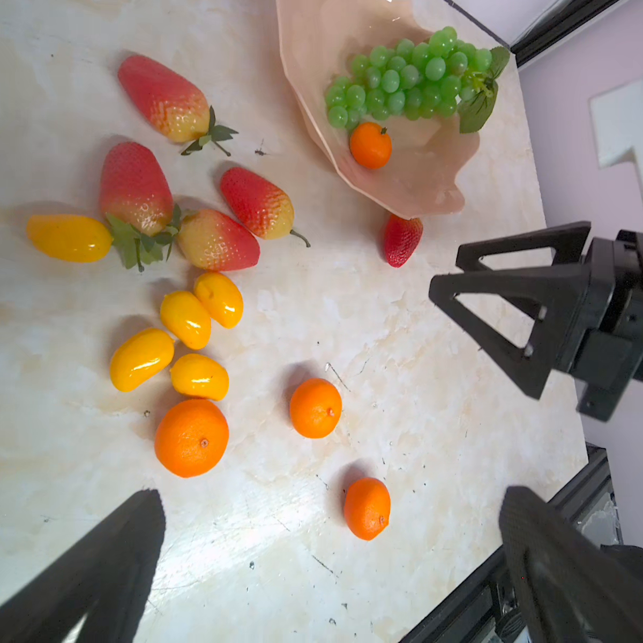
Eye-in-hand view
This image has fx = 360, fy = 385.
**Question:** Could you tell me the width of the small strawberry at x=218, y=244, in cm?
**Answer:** Just about 4 cm.

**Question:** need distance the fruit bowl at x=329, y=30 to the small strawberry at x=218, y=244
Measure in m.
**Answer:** Around 0.25 m.

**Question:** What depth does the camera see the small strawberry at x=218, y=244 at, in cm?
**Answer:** The small strawberry at x=218, y=244 sits about 24 cm away.

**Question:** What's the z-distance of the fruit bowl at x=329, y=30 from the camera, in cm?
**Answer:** About 35 cm.

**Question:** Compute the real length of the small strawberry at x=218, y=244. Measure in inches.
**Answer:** Maybe 2 in.

